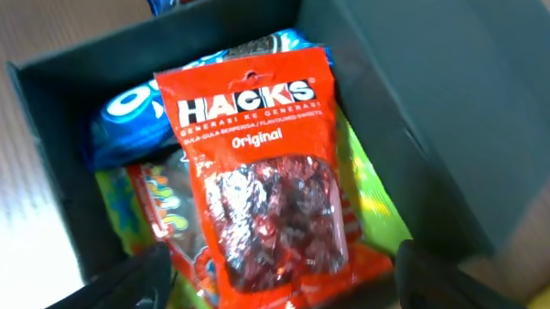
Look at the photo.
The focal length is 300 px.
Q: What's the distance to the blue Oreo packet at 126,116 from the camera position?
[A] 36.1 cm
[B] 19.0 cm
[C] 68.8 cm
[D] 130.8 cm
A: B
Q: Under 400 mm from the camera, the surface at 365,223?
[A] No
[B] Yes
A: B
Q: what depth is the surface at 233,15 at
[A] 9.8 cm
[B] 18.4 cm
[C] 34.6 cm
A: B
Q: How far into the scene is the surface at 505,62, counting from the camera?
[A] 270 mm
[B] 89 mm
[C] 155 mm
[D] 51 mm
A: A
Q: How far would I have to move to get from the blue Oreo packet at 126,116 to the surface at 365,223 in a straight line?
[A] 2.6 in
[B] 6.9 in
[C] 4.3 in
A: B
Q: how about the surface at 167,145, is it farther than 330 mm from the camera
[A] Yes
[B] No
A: B
